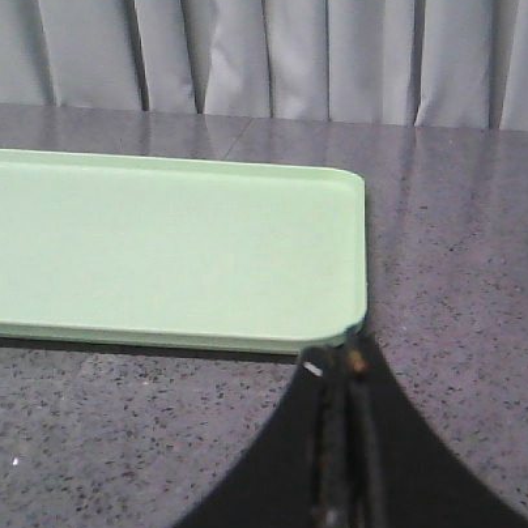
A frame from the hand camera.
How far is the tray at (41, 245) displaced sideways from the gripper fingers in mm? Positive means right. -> -180
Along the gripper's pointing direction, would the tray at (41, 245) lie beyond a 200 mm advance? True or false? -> true
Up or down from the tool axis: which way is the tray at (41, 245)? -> down
